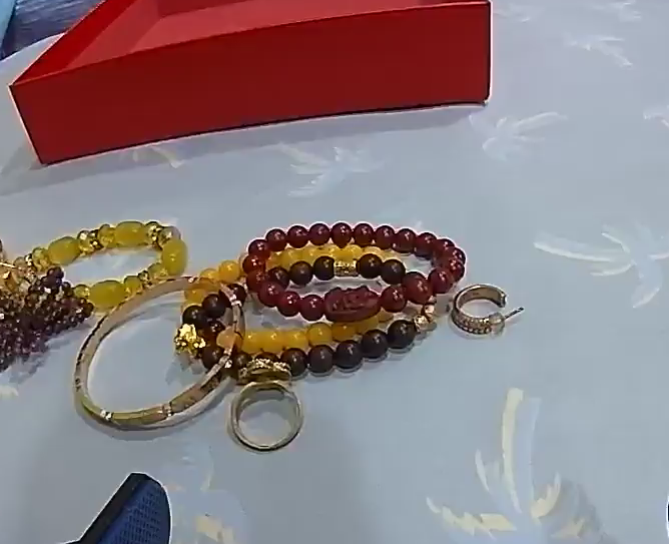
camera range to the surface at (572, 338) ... 6.7 inches
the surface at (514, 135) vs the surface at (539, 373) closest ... the surface at (539, 373)
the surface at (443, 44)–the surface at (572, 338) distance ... 6.0 inches
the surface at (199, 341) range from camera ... 7.2 inches
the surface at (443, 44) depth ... 10.3 inches
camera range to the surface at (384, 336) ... 7.0 inches
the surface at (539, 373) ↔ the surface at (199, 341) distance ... 3.9 inches
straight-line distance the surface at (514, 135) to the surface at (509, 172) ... 1.2 inches
